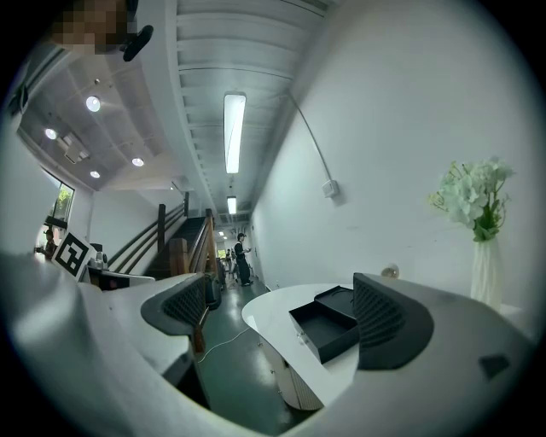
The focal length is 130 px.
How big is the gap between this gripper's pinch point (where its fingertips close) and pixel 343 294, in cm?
49.0

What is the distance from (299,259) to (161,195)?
4317 mm

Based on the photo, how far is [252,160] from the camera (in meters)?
2.224

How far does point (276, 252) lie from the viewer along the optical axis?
79.96 inches

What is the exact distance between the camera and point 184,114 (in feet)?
3.444

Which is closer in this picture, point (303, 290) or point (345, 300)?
point (345, 300)

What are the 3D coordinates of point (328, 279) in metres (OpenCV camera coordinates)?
(0.399, 0.485, 0.861)

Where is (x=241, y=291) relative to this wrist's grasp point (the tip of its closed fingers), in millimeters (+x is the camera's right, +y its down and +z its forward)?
(-888, 2031, 3025)

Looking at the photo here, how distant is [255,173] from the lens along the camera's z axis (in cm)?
267.0

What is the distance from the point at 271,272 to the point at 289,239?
1.362 metres

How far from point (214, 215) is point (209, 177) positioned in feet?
6.146

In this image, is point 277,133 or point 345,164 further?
point 277,133

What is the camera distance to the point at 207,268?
9.667 ft

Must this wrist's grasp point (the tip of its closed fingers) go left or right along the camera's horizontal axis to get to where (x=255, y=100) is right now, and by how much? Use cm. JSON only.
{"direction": "left", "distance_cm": 21.0}

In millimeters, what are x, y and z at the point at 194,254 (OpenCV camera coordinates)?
(-1291, 654, 1843)

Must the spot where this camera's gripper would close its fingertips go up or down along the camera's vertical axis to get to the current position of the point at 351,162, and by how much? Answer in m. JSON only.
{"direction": "up", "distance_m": 0.327}

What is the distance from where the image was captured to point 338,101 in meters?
0.575

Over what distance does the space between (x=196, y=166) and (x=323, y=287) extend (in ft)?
7.257

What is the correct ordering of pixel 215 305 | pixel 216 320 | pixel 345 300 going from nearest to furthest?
pixel 345 300
pixel 216 320
pixel 215 305

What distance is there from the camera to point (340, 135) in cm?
63.3

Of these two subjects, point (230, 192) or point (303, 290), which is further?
point (230, 192)

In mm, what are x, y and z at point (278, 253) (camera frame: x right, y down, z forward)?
(54, 618, 1962)

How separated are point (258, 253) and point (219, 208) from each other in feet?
6.633

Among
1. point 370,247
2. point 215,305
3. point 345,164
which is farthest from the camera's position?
point 215,305

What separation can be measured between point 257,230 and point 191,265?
82.36 inches

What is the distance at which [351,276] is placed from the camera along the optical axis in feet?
2.139

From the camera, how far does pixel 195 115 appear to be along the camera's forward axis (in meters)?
1.151
